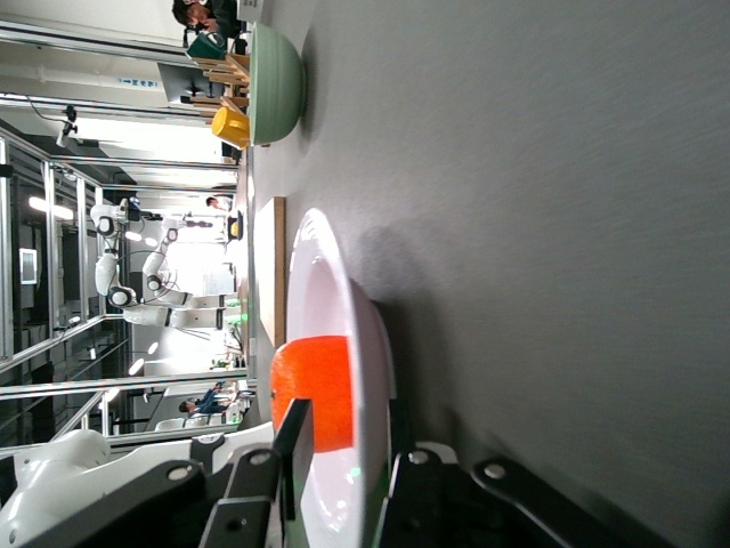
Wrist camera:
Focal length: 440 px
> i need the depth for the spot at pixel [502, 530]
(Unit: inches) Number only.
4.0
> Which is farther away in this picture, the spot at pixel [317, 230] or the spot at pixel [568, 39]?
spot at pixel [317, 230]
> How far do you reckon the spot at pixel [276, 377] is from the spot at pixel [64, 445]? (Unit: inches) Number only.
26.7
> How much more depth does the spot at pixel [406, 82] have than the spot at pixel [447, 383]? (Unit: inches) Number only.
1.6
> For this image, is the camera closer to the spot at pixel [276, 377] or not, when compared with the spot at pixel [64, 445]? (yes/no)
yes
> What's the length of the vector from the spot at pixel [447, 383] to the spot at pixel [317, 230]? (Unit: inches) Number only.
4.6
